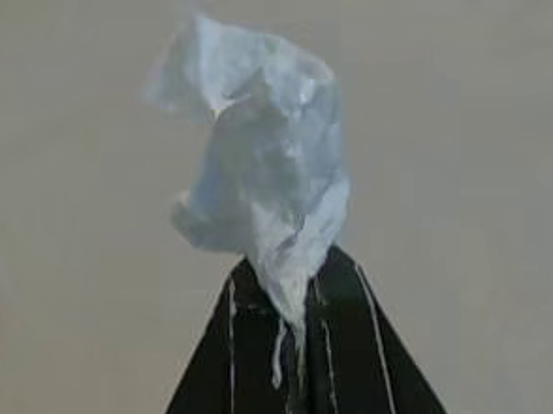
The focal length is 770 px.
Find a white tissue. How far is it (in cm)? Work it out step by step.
Location: (268, 200)
Edges: (207, 249), (290, 43)
Size in the image = sqrt((290 - 207)^2 + (249 - 43)^2) = 222 px
True size ≈ 2.8 cm
Distance from the camera = focal length * true size / size in the image = 770 * 2.8 / 222 = 9.7 cm
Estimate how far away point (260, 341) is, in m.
0.084
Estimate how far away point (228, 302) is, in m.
0.091
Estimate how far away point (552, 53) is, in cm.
56.2
